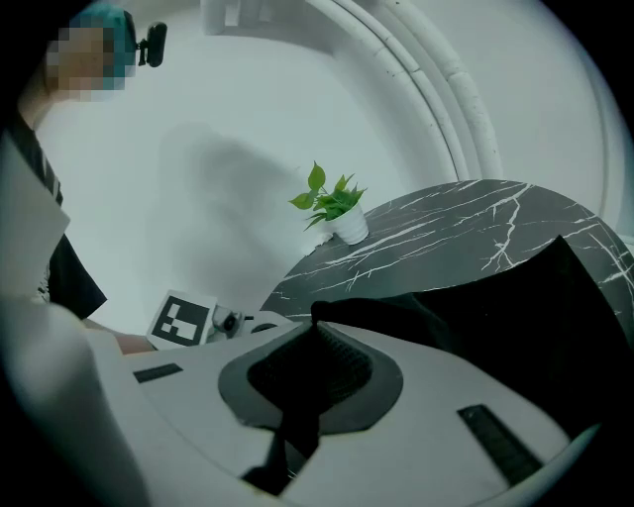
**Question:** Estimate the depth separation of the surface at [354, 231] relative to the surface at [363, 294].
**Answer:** 5.4 inches

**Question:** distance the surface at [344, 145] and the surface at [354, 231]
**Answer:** 19.0 inches

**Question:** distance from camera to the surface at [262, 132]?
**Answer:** 18.3 inches

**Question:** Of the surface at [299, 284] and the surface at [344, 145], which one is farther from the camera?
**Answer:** the surface at [344, 145]

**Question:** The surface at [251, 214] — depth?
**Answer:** 19.6 inches

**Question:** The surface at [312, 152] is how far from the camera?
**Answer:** 21.8 inches

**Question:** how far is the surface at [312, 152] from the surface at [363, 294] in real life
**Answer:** 22.9 inches

